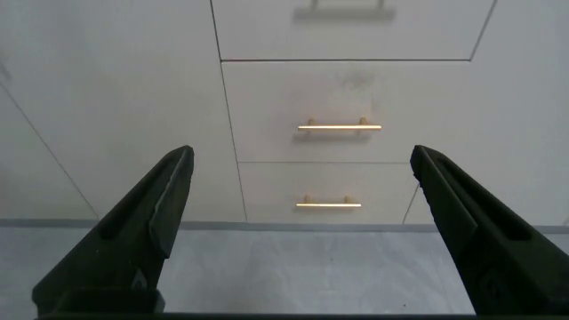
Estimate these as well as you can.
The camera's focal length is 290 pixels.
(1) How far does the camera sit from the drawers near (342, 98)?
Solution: 0.492 metres
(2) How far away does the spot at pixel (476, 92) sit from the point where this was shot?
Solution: 0.480 metres
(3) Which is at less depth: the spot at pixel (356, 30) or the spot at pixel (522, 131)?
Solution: The spot at pixel (356, 30)
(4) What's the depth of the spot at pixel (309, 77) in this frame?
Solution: 0.469 metres
